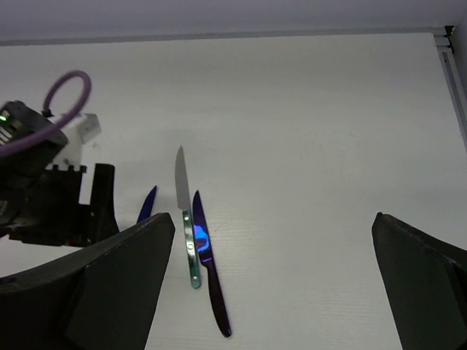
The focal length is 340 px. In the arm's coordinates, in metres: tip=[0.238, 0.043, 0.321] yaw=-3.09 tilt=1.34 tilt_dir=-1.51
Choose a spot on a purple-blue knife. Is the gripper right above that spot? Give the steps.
Purple-blue knife: at (210, 267)
Spot straight below the gripper: (287, 306)
Offset right in the image ≈ -0.106 m
Offset up in the image ≈ 0.050 m
Image right, in the arm's axes = (cos(yaw), sin(yaw)) = (cos(-3.09), sin(-3.09)) = (-0.999, -0.052)
Image up, in the arm's axes = (-sin(yaw), cos(yaw)) = (0.052, -0.999)
Move = offset right × image right + offset up × image up = -0.106 × (-0.999, -0.052) + 0.050 × (0.052, -0.999) = (0.108, -0.044) m
Goal = tip + move = (0.238, 0.043) + (0.108, -0.044) = (0.346, -0.001) m
Distance to move = √(0.108² + (-0.044)²) = 0.117 m
Lined up (within 0.02 m)? 0.117 ≥ 0.02, so no
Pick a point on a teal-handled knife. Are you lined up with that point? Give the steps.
Teal-handled knife: at (189, 236)
Spot straight below the gripper: (287, 306)
Offset right in the image ≈ -0.140 m
Offset up in the image ≈ 0.094 m
Image right, in the arm's axes = (cos(yaw), sin(yaw)) = (cos(-3.09), sin(-3.09)) = (-0.999, -0.052)
Image up, in the arm's axes = (-sin(yaw), cos(yaw)) = (0.052, -0.999)
Move = offset right × image right + offset up × image up = -0.140 × (-0.999, -0.052) + 0.094 × (0.052, -0.999) = (0.145, -0.087) m
Goal = tip + move = (0.238, 0.043) + (0.145, -0.087) = (0.383, -0.044) m
Distance to move = √(0.145² + (-0.087)²) = 0.169 m
Lined up (within 0.02 m)? 0.169 ≥ 0.02, so no
